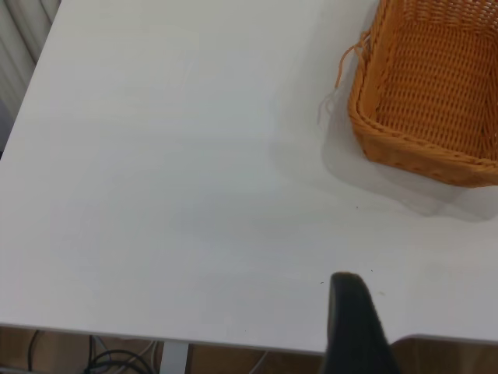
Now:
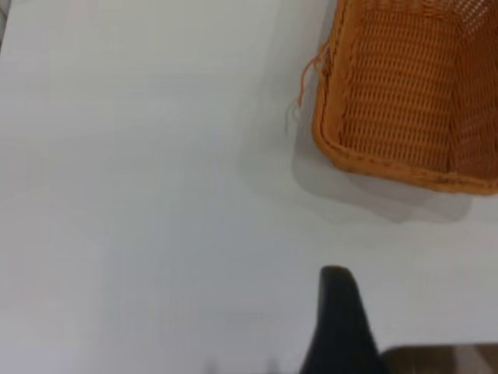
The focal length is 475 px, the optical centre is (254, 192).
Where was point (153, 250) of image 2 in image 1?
[178, 215]
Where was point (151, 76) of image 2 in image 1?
[194, 59]
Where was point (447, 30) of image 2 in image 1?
[483, 45]
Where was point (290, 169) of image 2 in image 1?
[321, 154]
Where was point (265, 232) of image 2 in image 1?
[291, 210]
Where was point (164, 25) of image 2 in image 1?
[211, 17]
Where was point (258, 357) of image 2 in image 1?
[274, 328]
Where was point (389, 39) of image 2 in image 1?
[426, 47]
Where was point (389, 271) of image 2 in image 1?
[414, 260]
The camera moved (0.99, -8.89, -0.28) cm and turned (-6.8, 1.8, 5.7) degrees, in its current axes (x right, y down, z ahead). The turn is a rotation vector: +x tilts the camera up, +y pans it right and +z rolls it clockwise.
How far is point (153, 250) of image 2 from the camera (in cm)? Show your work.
Same point in image 1: (178, 215)
Lens distortion: small
Without the rotation = (178, 215) rotated by (6.8, -1.8, -5.7) degrees = (162, 167)
Shift in y = 167 - 250 = -83 px
Pixels from centre = 167 - 192 = -25 px
Depth = (focal length · move down - pixels from centre · move ahead) / shift = (475 · (-8.89) - (-25) · (-0.28)) / (-83) = (-4222.75 - 7) / (-83) = -4229.75 / (-83) = 51.0 cm
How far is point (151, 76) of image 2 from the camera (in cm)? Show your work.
Same point in image 1: (194, 59)
Lens distortion: small
Without the rotation = (194, 59) rotated by (6.8, -1.8, -5.7) degrees = (160, 3)
Shift in y = 3 - 76 = -73 px
Pixels from centre = 3 - 192 = -189 px
Depth = (focal length · move down - pixels from centre · move ahead) / shift = (475 · (-8.89) - (-189) · (-0.28)) / (-73) = (-4222.75 - 52.92) / (-73) = -4275.67 / (-73) = 58.6 cm
